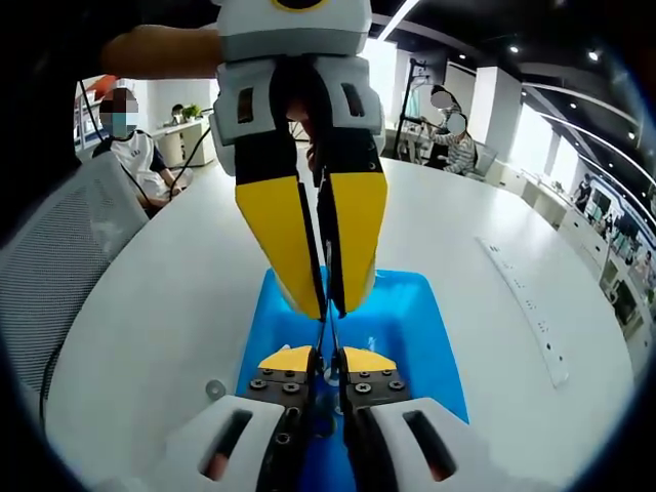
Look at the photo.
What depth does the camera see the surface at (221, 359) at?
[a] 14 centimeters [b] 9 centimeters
[a] 14 centimeters
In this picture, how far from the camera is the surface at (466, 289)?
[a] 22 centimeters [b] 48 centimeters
[a] 22 centimeters
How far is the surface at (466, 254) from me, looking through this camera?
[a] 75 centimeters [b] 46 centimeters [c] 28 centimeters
[c] 28 centimeters
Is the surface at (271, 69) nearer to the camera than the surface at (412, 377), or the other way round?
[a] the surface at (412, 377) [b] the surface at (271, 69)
[b] the surface at (271, 69)
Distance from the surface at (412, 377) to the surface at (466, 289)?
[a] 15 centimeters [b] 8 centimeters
[a] 15 centimeters
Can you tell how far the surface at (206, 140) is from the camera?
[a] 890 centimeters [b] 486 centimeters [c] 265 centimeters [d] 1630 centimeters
[c] 265 centimeters
